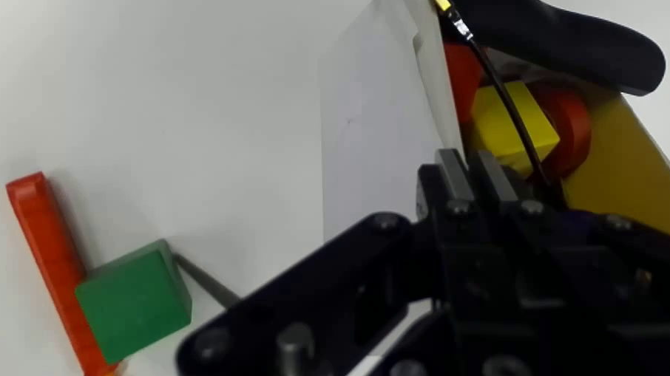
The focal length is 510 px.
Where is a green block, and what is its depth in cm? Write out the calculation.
Location: (134, 299)
Edge pixels: (116, 259), (154, 341)
Span in pixels = √((154 − 116)² + (341 − 259)²) = 90 px
Real span ≈ 5.4 cm
Depth = focal length × real span ÷ span in pixels = 510 × 5.4 ÷ 90 = 30.6 cm
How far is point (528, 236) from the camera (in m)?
0.112
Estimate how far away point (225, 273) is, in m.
0.362
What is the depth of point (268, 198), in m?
0.374
